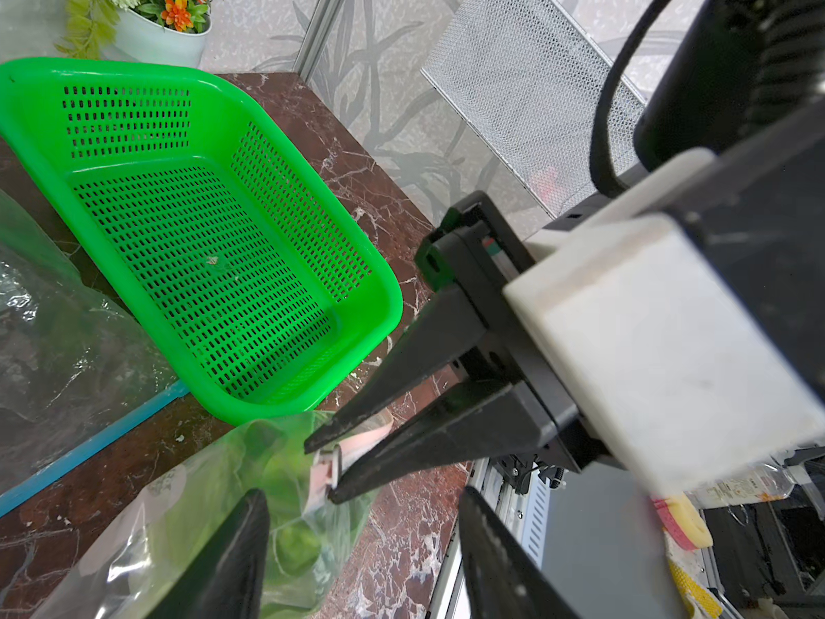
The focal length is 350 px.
Query: how much further does the gripper need to advance to be level with the green basket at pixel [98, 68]
Result: 33.8cm
Query: left or right of the gripper, the green basket?
Result: left
Query: wrist view, fingers at the green basket, up or down?
Result: up
